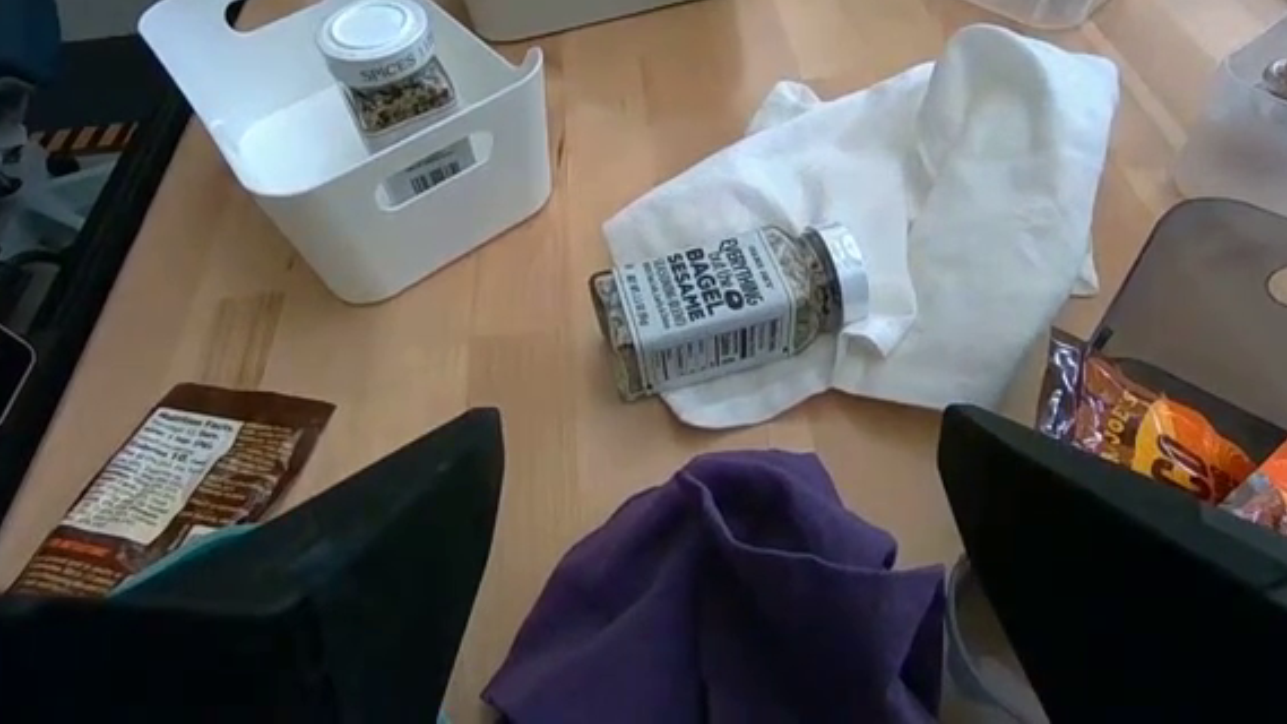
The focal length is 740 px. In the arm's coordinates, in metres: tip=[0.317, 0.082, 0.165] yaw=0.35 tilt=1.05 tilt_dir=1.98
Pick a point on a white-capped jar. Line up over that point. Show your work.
White-capped jar: at (390, 64)
Going straight down, the gripper lands at: (730, 649)
Gap right in the image ≈ -0.118 m
Gap up in the image ≈ 0.204 m
Image right, in the arm's axes = (cos(yaw), sin(yaw)) = (cos(0.35), sin(0.35)) = (0.939, 0.343)
Image up, in the arm's axes = (-sin(yaw), cos(yaw)) = (-0.343, 0.939)
Move = gap right × image right + gap up × image up = -0.118 × (0.939, 0.343) + 0.204 × (-0.343, 0.939) = (-0.181, 0.151) m
New position = tip + move = (0.317, 0.082) + (-0.181, 0.151) = (0.136, 0.233) m
Distance to move = √((-0.181)² + 0.151²) = 0.236 m
Lined up to begin with (within 0.02 m)? 0.236 ≥ 0.02, so no
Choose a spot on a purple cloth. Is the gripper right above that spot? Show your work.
Purple cloth: at (720, 566)
Going straight down, the gripper lands at: (730, 649)
Gap right in the image ≈ -0.001 m
Gap up in the image ≈ 0.018 m
Image right, in the arm's axes = (cos(yaw), sin(yaw)) = (cos(0.35), sin(0.35)) = (0.939, 0.343)
Image up, in the arm's axes = (-sin(yaw), cos(yaw)) = (-0.343, 0.939)
Move = gap right × image right + gap up × image up = -0.001 × (0.939, 0.343) + 0.018 × (-0.343, 0.939) = (-0.007, 0.017) m
New position = tip + move = (0.317, 0.082) + (-0.007, 0.017) = (0.310, 0.099) m
Distance to move = √((-0.007)² + 0.017²) = 0.018 m
Lined up (within 0.02 m)? 0.018 < 0.02, so yes
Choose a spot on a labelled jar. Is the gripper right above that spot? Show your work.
Labelled jar: at (736, 306)
Going straight down, the gripper lands at: (730, 649)
Gap right in the image ≈ 0.011 m
Gap up in the image ≈ 0.127 m
Image right, in the arm's axes = (cos(yaw), sin(yaw)) = (cos(0.35), sin(0.35)) = (0.939, 0.343)
Image up, in the arm's axes = (-sin(yaw), cos(yaw)) = (-0.343, 0.939)
Move = gap right × image right + gap up × image up = 0.011 × (0.939, 0.343) + 0.127 × (-0.343, 0.939) = (-0.033, 0.123) m
New position = tip + move = (0.317, 0.082) + (-0.033, 0.123) = (0.284, 0.205) m
Distance to move = √((-0.033)² + 0.123²) = 0.127 m
Lined up (within 0.02 m)? 0.127 ≥ 0.02, so no
